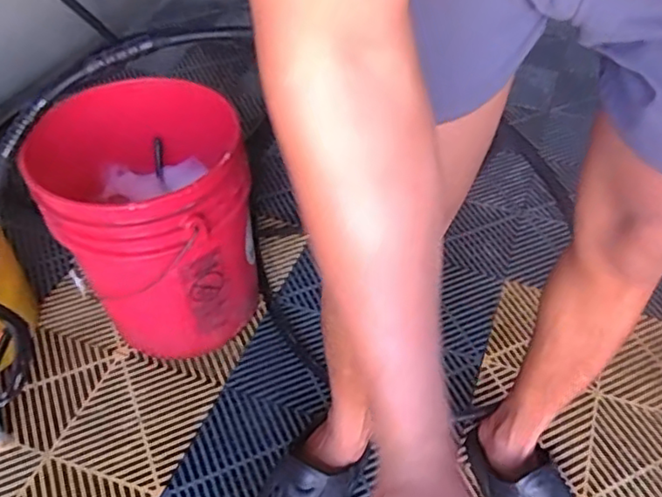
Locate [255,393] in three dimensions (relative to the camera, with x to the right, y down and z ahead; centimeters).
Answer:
(-12.3, 24.0, 102.2)

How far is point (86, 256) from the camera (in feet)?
2.883

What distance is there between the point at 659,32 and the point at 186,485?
0.831m

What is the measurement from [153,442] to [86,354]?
216mm

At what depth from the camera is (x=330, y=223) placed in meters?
0.334

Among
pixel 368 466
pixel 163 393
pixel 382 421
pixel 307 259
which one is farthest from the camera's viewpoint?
pixel 307 259

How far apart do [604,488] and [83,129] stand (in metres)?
0.976

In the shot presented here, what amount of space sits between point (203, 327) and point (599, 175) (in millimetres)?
679

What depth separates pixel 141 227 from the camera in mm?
839

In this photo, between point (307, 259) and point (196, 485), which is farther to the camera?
point (307, 259)

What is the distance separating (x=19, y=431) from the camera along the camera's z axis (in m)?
0.994

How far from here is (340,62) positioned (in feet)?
0.984

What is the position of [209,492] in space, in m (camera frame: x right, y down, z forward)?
(-0.179, 0.361, 0.913)

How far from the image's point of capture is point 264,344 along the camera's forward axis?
1.086 metres

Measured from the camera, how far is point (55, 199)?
0.835m

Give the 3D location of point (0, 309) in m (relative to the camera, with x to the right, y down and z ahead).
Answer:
(-0.481, 0.092, 0.945)

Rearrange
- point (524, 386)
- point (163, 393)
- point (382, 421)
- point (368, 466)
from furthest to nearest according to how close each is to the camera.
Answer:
point (163, 393) → point (368, 466) → point (524, 386) → point (382, 421)

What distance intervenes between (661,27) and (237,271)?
70.3 cm

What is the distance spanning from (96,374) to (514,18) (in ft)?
2.875

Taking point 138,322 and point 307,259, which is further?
point 307,259

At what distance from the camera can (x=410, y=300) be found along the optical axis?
35.7cm

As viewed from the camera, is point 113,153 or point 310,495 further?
point 113,153

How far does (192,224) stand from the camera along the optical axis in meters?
0.858
